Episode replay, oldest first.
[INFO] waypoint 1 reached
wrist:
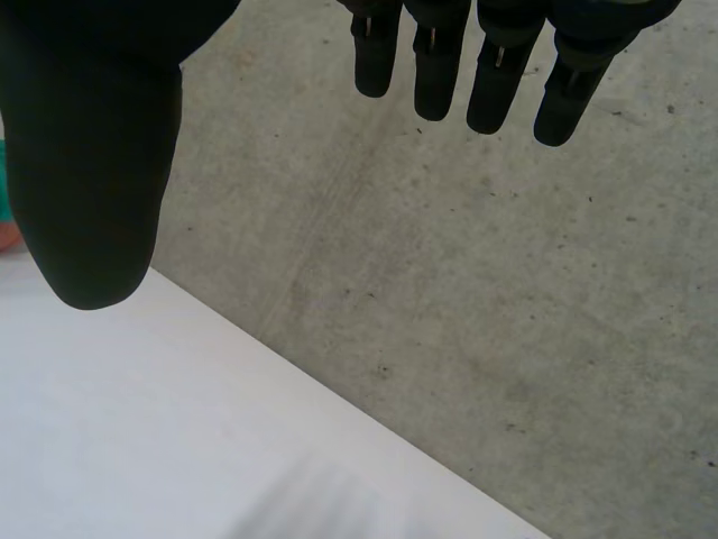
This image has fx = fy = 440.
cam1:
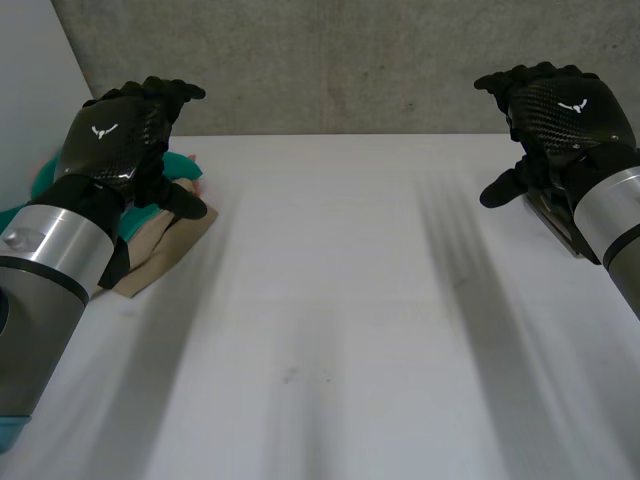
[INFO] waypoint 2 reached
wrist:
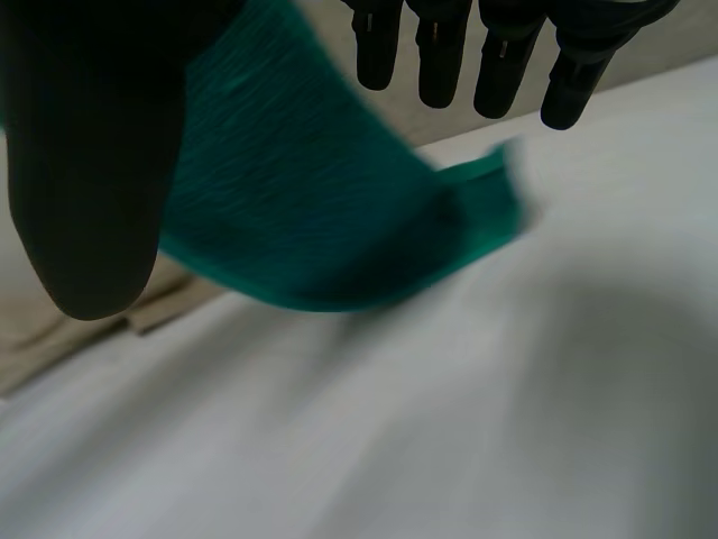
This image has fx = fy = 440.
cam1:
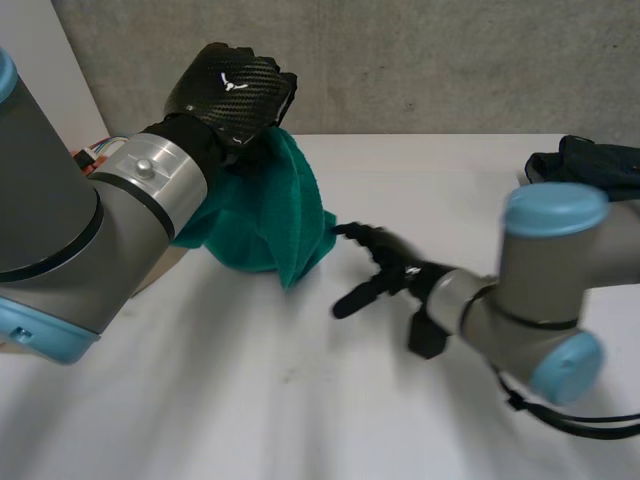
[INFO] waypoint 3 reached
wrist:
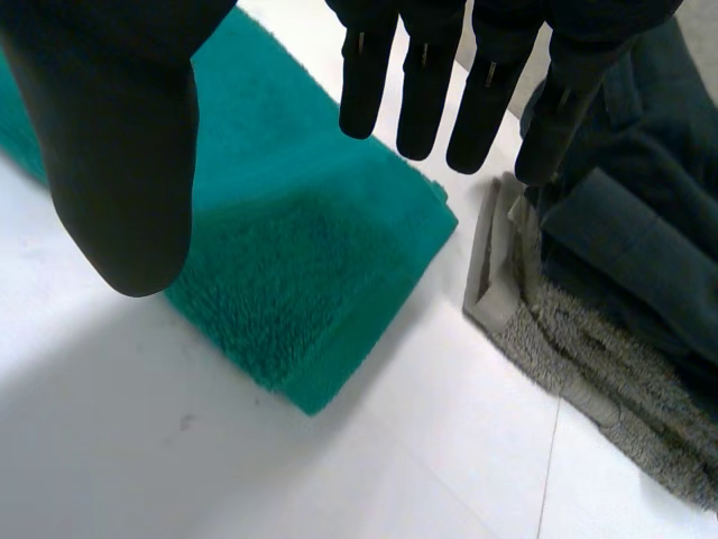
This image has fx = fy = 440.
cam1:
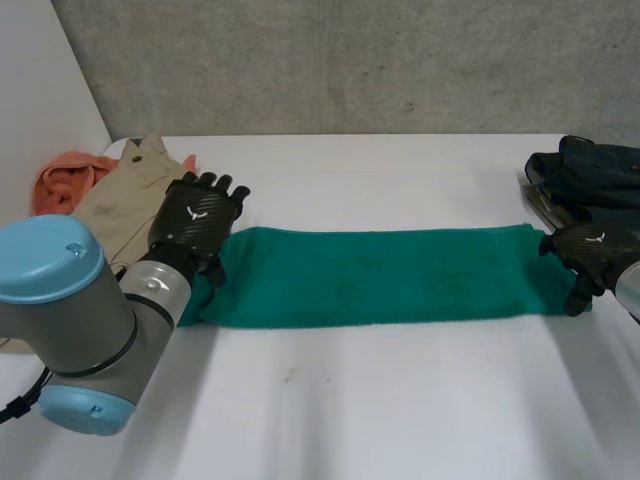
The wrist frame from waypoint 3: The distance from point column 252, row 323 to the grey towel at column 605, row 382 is twenty centimetres.
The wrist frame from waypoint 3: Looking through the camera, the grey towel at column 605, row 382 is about twenty-four centimetres away.
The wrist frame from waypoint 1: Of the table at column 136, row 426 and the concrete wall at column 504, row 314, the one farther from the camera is the concrete wall.
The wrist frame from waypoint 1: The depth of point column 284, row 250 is seventy-four centimetres.
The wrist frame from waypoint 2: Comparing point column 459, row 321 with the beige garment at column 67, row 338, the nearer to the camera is point column 459, row 321.
